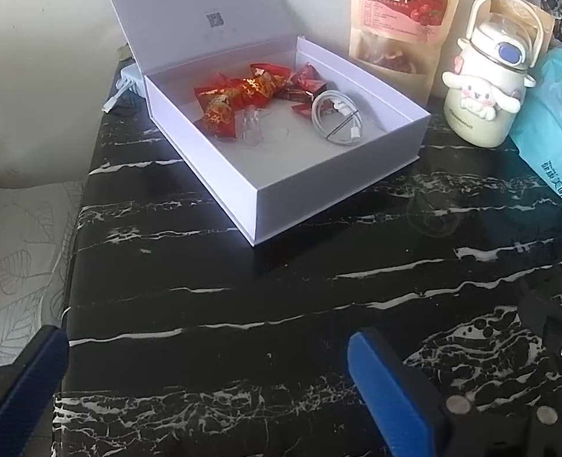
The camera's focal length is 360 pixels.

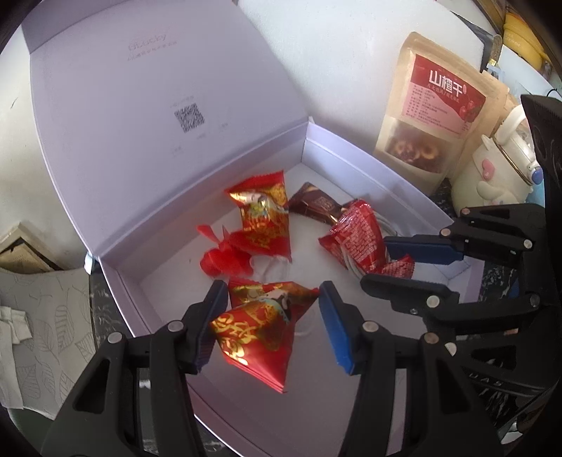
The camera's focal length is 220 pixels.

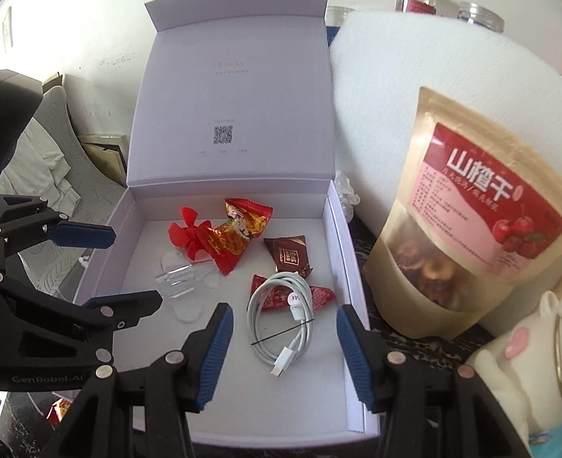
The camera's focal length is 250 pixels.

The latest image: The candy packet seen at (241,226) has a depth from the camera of 9.1 inches.
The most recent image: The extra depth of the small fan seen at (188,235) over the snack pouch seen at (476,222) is 4.4 inches.
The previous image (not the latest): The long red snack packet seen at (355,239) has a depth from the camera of 5.2 inches.
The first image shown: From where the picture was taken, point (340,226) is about 12.2 inches away.
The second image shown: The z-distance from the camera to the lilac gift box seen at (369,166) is 7.1 inches.
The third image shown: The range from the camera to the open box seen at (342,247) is 8.0 inches.
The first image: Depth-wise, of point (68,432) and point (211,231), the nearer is point (68,432).
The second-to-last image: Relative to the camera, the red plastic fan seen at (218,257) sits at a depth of 5.6 inches.
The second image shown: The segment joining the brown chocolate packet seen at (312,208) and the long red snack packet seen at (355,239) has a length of 2.6 inches.
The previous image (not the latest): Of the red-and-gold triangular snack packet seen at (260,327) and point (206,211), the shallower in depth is the red-and-gold triangular snack packet seen at (260,327).
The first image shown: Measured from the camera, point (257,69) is 16.3 inches away.
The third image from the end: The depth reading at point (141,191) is 12.4 inches.
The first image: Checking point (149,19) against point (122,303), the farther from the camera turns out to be point (149,19).
